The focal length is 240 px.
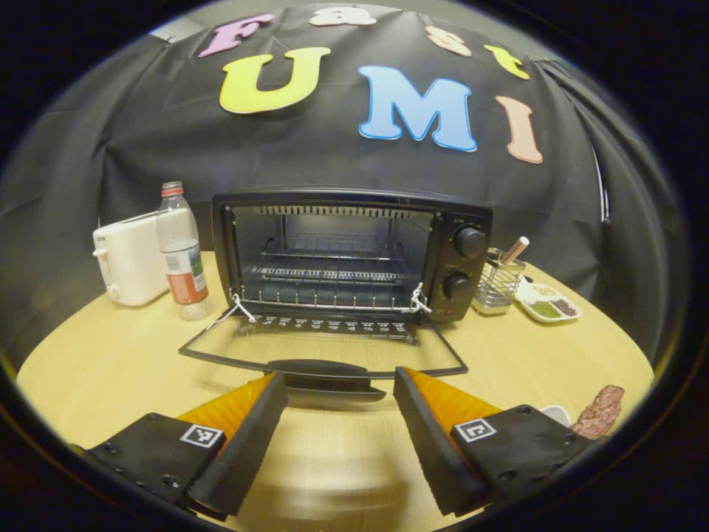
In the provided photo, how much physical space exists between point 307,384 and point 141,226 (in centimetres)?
39.7

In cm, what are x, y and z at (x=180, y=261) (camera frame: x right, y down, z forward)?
(-24.2, -0.8, 26.6)

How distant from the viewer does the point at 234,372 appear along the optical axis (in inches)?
8.84

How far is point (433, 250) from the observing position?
0.943 ft

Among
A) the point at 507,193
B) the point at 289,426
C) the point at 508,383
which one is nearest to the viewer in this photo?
the point at 289,426

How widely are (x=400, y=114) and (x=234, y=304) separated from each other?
645 mm

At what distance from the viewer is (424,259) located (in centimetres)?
30.2

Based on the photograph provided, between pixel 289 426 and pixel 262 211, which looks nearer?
pixel 289 426

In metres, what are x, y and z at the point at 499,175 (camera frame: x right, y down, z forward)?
(0.455, -0.316, 0.579)

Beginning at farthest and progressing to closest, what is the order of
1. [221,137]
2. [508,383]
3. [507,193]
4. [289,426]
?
[507,193], [221,137], [508,383], [289,426]

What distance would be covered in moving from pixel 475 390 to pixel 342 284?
272mm

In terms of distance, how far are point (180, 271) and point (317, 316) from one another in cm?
21.5

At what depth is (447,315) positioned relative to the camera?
0.32 m

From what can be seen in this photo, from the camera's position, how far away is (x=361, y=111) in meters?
0.50

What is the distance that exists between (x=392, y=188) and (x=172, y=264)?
52.7cm

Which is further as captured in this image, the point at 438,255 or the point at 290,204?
the point at 438,255

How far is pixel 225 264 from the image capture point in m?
0.28

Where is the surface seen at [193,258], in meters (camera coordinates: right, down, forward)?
(-0.229, -0.014, 0.282)

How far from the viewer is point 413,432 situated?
0.09 meters

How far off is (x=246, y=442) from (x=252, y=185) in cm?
62.6

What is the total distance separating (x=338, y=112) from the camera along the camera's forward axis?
1.637 feet

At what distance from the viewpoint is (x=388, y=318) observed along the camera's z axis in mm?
329

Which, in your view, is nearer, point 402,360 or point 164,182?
point 402,360
